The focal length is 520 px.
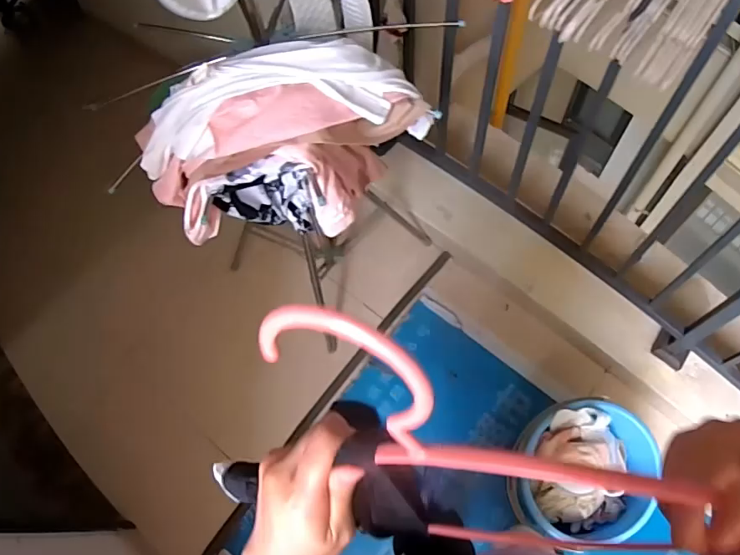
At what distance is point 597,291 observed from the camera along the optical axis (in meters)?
1.27

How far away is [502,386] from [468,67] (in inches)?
44.75

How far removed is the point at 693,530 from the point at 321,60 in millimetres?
739

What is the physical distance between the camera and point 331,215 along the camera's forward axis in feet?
2.77

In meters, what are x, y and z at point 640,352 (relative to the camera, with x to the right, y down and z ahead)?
(0.745, 0.198, 1.277)

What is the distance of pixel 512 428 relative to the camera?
1295 millimetres

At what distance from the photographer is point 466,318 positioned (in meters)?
1.44

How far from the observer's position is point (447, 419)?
1.34 m

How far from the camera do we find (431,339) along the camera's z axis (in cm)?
143.6

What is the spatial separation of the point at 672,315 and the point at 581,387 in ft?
1.15

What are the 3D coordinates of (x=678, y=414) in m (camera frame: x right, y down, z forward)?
(0.836, 0.363, 1.189)

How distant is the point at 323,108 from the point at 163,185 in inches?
11.16

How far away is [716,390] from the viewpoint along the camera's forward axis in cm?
115.0

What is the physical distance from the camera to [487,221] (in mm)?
1411

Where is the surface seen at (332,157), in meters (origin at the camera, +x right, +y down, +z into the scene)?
(-0.064, -0.189, 0.802)

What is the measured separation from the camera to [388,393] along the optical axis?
1384 mm
